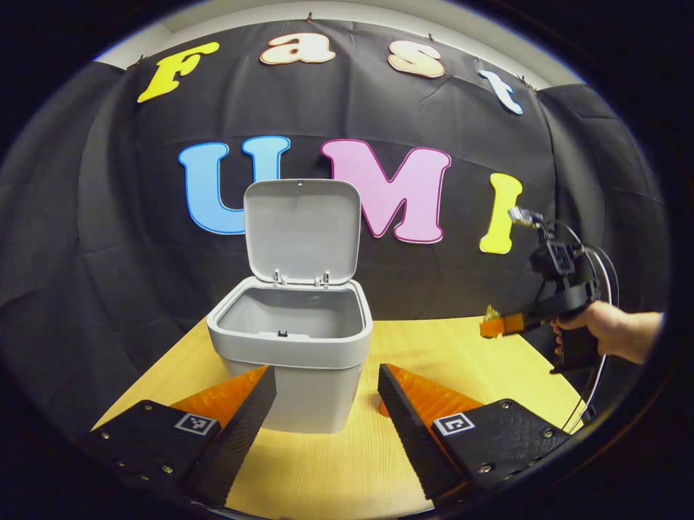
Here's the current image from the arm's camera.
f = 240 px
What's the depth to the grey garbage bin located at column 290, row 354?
Approximately 22.4 cm.
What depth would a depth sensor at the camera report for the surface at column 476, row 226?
65.0 cm from the camera.
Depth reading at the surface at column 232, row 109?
Roughly 46.6 cm from the viewpoint.
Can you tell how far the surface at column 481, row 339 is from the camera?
It's 64.7 cm away.
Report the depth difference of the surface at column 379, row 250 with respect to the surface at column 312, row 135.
It's 14.1 cm deeper.
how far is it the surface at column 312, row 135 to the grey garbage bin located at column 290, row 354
Somewhere around 58.4 cm.
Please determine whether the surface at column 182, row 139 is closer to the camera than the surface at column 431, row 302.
yes
